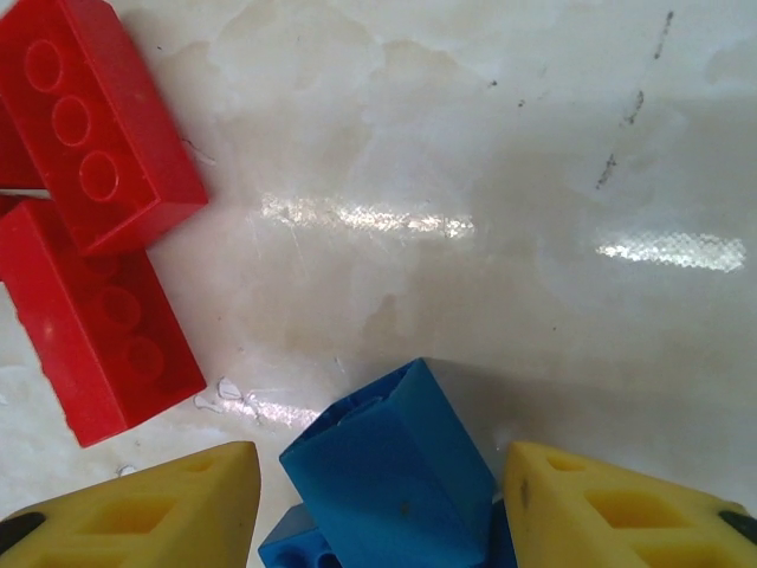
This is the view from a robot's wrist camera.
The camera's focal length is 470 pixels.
**Sideways move to line up with the tilted brick, please.**
0.2 cm to the right.

